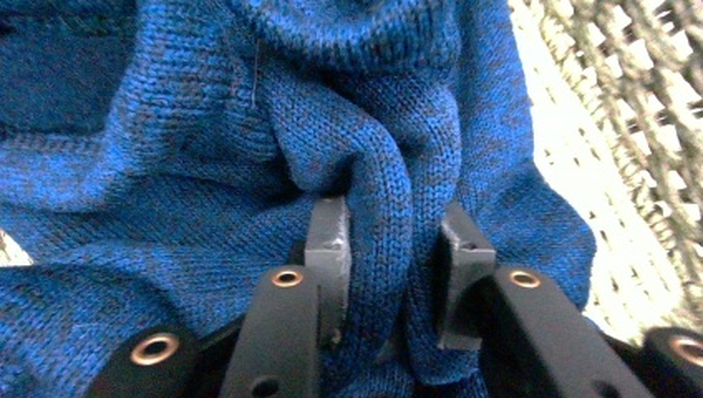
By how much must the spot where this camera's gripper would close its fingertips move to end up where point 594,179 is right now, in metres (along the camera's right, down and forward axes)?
(0.081, -0.015, 0.019)

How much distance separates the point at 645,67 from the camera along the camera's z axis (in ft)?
0.339

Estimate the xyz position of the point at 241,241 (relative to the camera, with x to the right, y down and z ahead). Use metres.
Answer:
(-0.029, 0.011, 0.094)

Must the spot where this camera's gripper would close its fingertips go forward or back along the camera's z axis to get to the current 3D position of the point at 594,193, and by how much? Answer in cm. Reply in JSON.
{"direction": "forward", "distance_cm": 2.0}

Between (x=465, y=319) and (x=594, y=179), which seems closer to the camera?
(x=465, y=319)

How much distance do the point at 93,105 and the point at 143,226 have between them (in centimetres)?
3.3

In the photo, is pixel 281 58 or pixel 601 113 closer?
pixel 281 58

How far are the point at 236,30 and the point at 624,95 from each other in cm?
11.9

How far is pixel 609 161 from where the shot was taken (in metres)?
0.132

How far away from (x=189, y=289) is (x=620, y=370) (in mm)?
86

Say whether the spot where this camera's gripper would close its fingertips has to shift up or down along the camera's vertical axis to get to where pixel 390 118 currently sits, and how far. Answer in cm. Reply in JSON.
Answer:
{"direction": "up", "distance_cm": 2.6}

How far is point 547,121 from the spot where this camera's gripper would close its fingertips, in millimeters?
75

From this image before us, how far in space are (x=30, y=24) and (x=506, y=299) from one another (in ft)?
0.446

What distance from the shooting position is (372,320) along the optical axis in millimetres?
81

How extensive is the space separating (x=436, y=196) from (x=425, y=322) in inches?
1.17

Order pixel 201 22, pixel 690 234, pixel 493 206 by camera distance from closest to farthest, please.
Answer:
1. pixel 201 22
2. pixel 493 206
3. pixel 690 234

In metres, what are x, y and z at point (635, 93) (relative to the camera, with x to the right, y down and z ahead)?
(0.088, -0.033, 0.111)

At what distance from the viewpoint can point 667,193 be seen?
0.402 ft

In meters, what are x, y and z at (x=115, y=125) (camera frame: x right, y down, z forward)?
(-0.053, -0.017, 0.080)

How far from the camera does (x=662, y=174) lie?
4.72 inches

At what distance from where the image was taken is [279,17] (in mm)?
74

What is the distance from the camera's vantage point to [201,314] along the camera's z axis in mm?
87

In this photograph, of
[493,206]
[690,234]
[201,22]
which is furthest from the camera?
[690,234]

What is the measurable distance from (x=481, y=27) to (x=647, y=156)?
7.8cm

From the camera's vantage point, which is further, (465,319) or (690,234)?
(690,234)

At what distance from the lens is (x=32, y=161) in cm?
9.0

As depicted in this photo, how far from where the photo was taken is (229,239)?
0.094 meters
